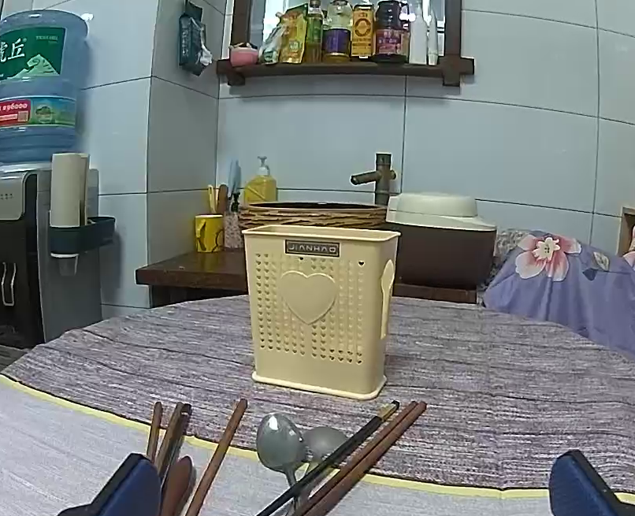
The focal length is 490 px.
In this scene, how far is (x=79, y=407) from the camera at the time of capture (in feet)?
1.338

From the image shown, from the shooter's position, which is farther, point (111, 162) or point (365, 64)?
point (365, 64)

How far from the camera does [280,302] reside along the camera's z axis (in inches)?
18.17

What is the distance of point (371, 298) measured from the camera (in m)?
0.428

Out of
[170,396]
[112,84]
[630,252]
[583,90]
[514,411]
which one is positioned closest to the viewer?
[514,411]

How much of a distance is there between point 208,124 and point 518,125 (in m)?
0.938

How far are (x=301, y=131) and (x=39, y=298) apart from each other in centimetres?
88.8

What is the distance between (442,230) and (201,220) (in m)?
0.730

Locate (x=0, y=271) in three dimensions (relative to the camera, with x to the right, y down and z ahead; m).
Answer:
(-0.765, 0.008, 0.988)

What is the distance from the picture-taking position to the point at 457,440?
364 mm

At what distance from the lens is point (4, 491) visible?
0.877 ft

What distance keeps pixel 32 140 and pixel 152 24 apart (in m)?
0.414

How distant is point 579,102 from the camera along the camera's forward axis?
1.253 metres

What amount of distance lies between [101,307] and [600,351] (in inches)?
46.95

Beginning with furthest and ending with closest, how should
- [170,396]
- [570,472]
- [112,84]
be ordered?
[112,84]
[170,396]
[570,472]

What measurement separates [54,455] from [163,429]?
9.9 centimetres

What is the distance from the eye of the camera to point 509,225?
1.360 metres

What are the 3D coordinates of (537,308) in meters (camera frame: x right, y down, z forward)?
(0.430, 0.091, 0.876)

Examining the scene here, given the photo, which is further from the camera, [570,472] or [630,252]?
[630,252]

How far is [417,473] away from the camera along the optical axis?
320 millimetres

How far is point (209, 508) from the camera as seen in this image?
0.915 ft

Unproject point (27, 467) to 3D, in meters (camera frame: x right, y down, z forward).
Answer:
(-0.230, 0.153, 0.301)

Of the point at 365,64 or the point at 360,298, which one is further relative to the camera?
the point at 365,64
